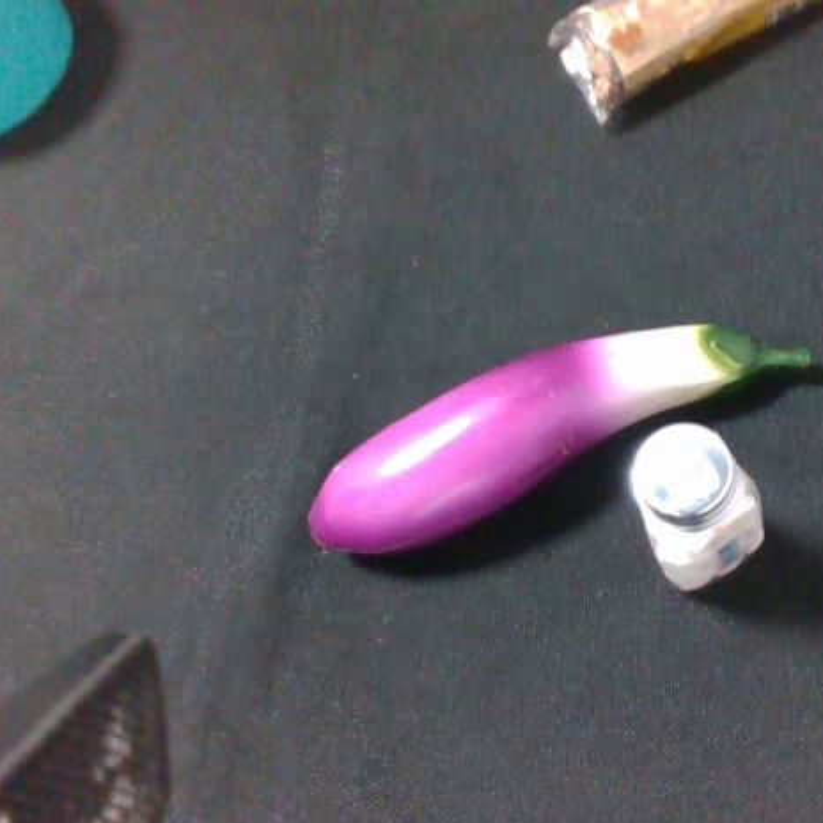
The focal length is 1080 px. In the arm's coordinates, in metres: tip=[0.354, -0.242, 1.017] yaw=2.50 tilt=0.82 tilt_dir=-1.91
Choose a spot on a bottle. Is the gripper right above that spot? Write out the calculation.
Bottle: pixel (697, 501)
Where the gripper would land: (768, 804)
Error right in the picture: about -0.007 m
Error up in the picture: about 0.083 m
Picture right, in the arm's axes = (cos(yaw), sin(yaw)) = (cos(2.50), sin(2.50)) = (-0.801, 0.598)
Picture up, in the arm's axes = (-sin(yaw), cos(yaw)) = (-0.598, -0.801)
Move = error right * picture right + error up * picture up = -0.007 * (-0.801, 0.598) + 0.083 * (-0.598, -0.801) = (-0.044, -0.071) m
New position = tip + move = (0.354, -0.242) + (-0.044, -0.071) = (0.310, -0.313) m
Length of the move = sqrt((-0.044)^2 + (-0.071)^2) = 0.084 m
Lined up (within 0.02 m)? 0.084 >= 0.02, so no
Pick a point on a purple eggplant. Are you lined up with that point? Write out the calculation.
Purple eggplant: pixel (453, 462)
Where the gripper would land: (768, 804)
Error right in the picture: about -0.099 m
Error up in the picture: about 0.118 m
Picture right, in the arm's axes = (cos(yaw), sin(yaw)) = (cos(2.50), sin(2.50)) = (-0.801, 0.598)
Picture up, in the arm's axes = (-sin(yaw), cos(yaw)) = (-0.598, -0.801)
Move = error right * picture right + error up * picture up = -0.099 * (-0.801, 0.598) + 0.118 * (-0.598, -0.801) = (0.009, -0.154) m
New position = tip + move = (0.354, -0.242) + (0.009, -0.154) = (0.363, -0.396) m
Length of the move = sqrt(0.009^2 + (-0.154)^2) = 0.154 m
Lined up (within 0.02 m)? 0.154 >= 0.02, so no
